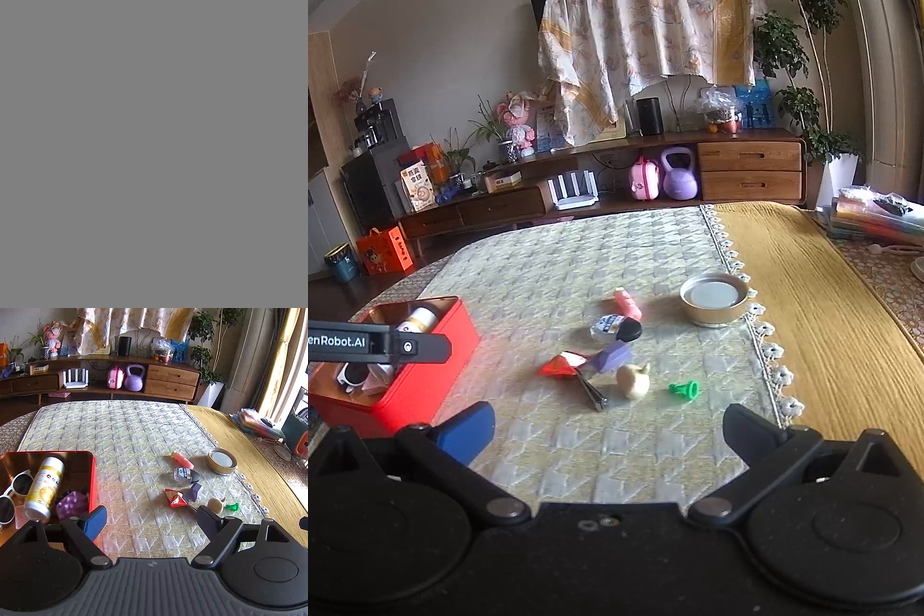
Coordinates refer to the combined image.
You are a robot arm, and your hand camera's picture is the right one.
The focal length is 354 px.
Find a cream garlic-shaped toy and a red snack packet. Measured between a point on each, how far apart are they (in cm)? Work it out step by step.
Cream garlic-shaped toy: pixel (633, 380), depth ~ 28.4 cm
Red snack packet: pixel (561, 365), depth ~ 32.2 cm
Gap across the image ~ 6.4 cm
Depth gap = 32.2 - 28.4 = 3.8 cm
Straight-line distance = sqrt(gap across the image**2 + depth gap**2) = sqrt(6.4**2 + 3.8**2) = 7.4 cm
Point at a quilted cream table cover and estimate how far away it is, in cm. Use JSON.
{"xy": [533, 285], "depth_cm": 50.9}
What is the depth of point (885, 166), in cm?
116.5
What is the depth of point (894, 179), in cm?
115.5
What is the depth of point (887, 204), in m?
0.418
